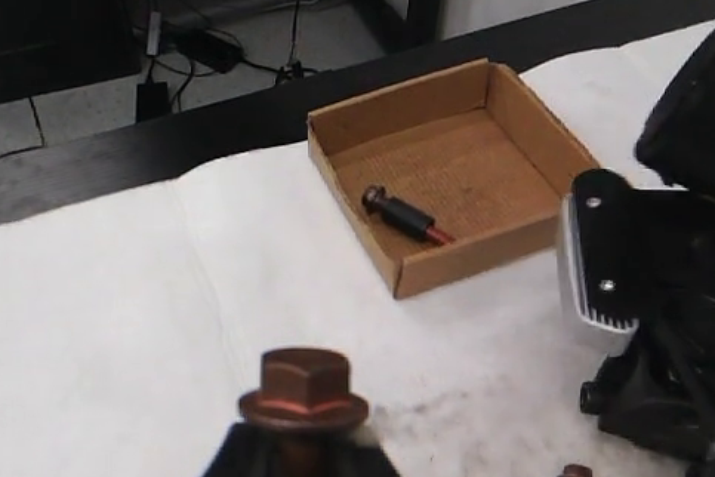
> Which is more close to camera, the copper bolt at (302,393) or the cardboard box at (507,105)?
the copper bolt
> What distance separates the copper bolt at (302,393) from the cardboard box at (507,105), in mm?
505 millimeters
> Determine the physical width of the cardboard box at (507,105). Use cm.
17.1 centimeters
